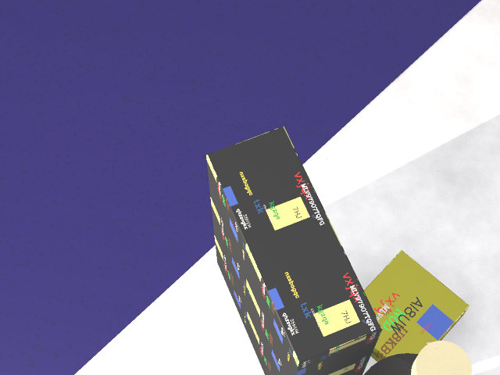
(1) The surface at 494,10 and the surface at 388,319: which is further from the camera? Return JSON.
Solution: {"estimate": "surface at 494,10"}
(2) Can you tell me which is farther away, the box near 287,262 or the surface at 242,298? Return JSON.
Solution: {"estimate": "surface at 242,298"}
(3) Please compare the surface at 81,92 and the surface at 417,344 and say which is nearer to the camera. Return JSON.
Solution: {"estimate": "surface at 417,344"}
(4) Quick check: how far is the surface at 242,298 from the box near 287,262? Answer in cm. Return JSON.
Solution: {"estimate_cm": 14.8}
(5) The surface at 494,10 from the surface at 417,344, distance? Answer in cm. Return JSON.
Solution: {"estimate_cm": 37.0}
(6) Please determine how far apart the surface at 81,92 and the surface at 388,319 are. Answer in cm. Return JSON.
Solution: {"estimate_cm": 102.0}
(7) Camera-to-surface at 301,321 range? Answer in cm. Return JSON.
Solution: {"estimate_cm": 60.9}
